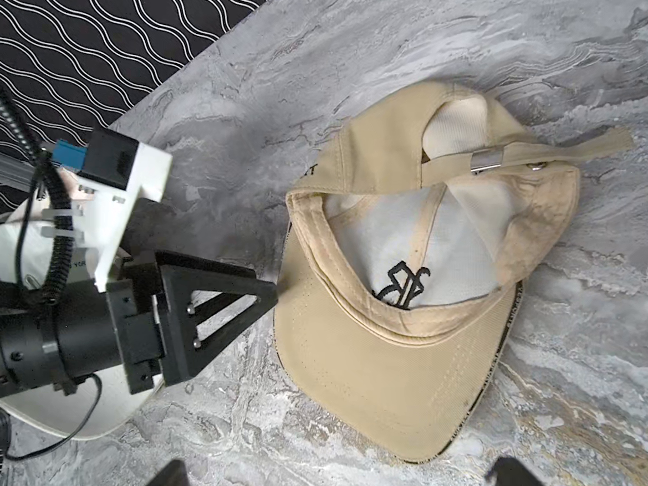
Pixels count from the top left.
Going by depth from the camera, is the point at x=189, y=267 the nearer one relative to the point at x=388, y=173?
Yes
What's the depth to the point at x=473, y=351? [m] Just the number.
0.231
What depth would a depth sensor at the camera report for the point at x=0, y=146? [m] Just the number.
0.799
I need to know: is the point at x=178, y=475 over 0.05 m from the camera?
Yes
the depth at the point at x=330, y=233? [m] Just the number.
0.313
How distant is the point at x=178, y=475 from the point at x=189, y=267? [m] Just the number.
0.176
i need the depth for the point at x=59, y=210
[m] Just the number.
0.231
